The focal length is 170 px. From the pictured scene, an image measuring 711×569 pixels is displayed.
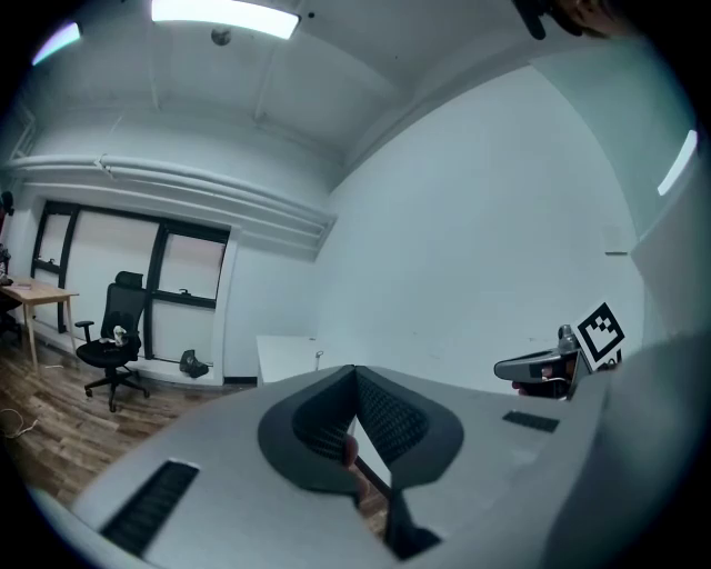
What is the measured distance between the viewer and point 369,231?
1.269 meters

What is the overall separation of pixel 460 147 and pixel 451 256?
25.29 inches

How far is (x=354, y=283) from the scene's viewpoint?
1308 millimetres

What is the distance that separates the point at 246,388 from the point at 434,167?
8.951 feet

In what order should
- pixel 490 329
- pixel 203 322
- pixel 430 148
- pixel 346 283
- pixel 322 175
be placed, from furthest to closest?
1. pixel 322 175
2. pixel 203 322
3. pixel 346 283
4. pixel 430 148
5. pixel 490 329

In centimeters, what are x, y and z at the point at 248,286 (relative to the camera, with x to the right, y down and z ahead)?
(-121.2, 3.3, 174.7)

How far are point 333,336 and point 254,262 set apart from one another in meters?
1.252

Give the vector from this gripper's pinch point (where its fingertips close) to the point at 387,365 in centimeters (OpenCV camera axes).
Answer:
(18.0, 41.5, 78.9)

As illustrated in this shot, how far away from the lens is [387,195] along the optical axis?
3.806ft

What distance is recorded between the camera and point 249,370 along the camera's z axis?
171.5 centimetres

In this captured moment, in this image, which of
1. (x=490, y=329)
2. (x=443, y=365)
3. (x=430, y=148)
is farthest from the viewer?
(x=430, y=148)

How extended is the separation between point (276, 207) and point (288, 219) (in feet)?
1.043

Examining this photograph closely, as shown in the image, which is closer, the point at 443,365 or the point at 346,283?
the point at 443,365

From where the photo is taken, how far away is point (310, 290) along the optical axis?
82.97 inches

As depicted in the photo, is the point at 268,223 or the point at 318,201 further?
the point at 318,201

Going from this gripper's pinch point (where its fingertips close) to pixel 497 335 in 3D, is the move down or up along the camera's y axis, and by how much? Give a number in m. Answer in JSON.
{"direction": "down", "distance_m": 0.137}

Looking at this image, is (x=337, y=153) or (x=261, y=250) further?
(x=337, y=153)

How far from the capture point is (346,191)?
1768mm

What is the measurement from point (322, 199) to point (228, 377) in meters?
2.562

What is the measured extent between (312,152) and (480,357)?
112.39 inches

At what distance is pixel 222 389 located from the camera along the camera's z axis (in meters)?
1.445

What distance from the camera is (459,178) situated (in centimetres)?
69.5

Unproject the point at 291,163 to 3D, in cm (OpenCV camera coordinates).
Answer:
(-82.7, -158.0, 188.2)

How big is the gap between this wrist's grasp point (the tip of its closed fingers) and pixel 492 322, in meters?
0.658

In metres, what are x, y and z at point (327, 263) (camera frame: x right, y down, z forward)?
(-0.296, -0.212, 1.817)

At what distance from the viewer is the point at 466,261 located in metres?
0.644

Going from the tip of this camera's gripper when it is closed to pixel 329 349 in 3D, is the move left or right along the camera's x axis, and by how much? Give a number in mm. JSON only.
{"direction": "left", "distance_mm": 216}
